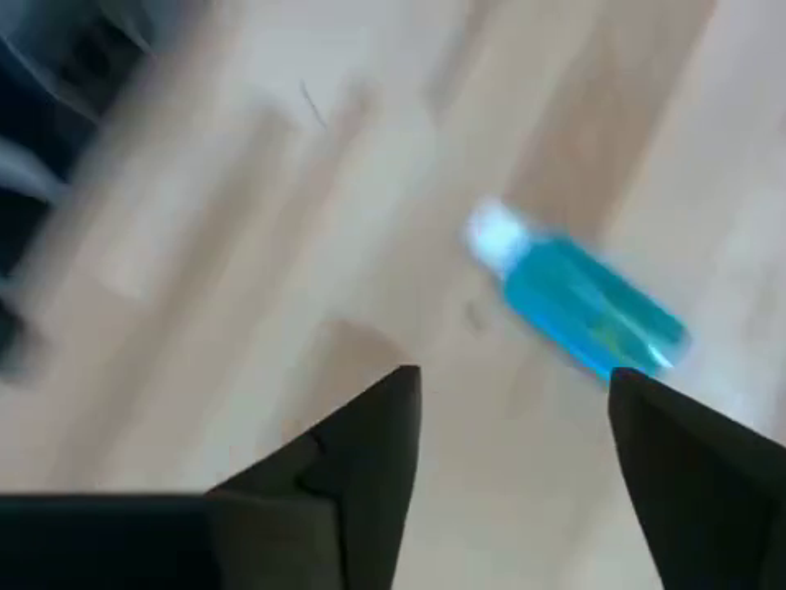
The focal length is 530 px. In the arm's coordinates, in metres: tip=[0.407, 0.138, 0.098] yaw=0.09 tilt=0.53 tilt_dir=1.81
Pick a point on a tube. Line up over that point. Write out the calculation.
Tube: pixel (582, 307)
Going straight down, the gripper lands at: (515, 385)
Offset right in the image ≈ 0.026 m
Offset up in the image ≈ 0.030 m
Image right, in the arm's axes = (cos(yaw), sin(yaw)) = (cos(0.09), sin(0.09)) = (0.996, 0.090)
Image up, in the arm's axes = (-sin(yaw), cos(yaw)) = (-0.090, 0.996)
Move = offset right × image right + offset up × image up = 0.026 × (0.996, 0.090) + 0.030 × (-0.090, 0.996) = (0.023, 0.032) m
Target = tip + move = (0.407, 0.138) + (0.023, 0.032) = (0.430, 0.170) m
Length of the move = √(0.023² + 0.032²) = 0.039 m
Lined up already (within 0.02 m)? 0.039 ≥ 0.02, so no
